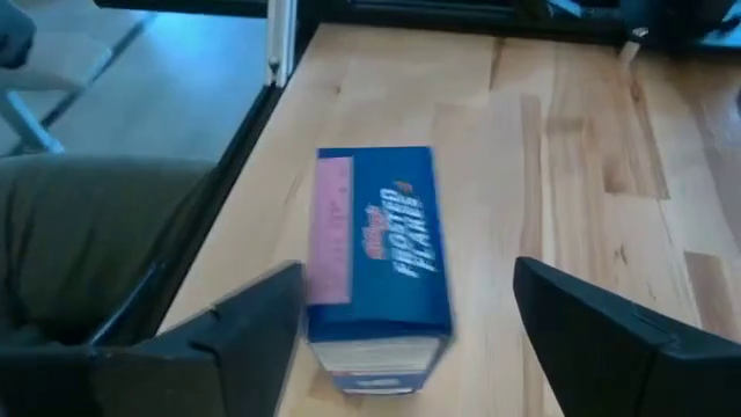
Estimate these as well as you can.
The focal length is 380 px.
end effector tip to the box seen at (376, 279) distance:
1 centimeter
